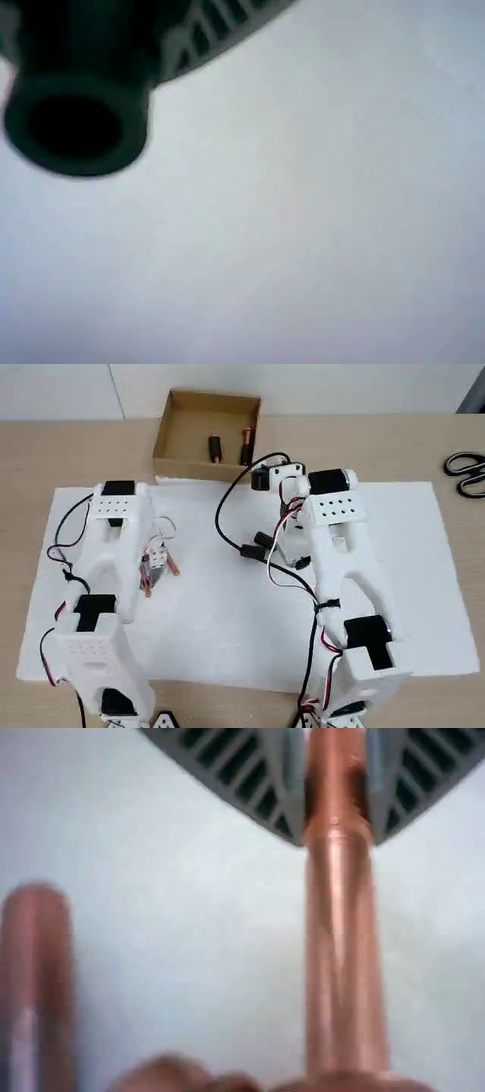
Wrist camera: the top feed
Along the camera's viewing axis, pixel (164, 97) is 0.177 m out.
